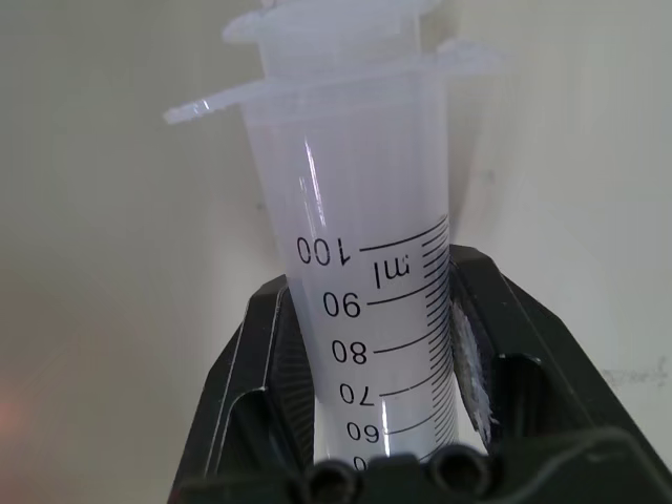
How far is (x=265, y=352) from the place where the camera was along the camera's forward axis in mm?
66

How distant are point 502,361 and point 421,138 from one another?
0.04 meters

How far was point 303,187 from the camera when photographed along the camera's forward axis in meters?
0.07

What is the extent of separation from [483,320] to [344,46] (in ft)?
0.16

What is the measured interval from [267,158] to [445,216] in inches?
1.35

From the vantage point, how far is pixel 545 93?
8.5cm

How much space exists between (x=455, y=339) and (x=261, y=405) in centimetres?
4.2

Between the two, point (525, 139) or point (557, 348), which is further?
point (525, 139)

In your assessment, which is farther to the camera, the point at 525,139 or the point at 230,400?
the point at 525,139

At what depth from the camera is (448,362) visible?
8.6 cm

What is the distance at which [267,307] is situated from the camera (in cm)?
7.6

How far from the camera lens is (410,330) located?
0.250 feet

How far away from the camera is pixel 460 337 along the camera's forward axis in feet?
0.26

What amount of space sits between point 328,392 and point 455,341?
0.03 metres

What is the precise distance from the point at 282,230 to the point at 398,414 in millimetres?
43

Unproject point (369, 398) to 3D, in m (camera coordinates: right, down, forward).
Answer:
(0.007, 0.029, 0.081)

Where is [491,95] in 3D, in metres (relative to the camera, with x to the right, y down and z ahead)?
(0.032, -0.031, 0.081)

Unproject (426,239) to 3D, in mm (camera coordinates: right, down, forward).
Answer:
(17, -2, 73)

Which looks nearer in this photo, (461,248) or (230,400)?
(230,400)

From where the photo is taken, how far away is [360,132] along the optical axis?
66 mm

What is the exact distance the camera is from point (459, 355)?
0.266ft
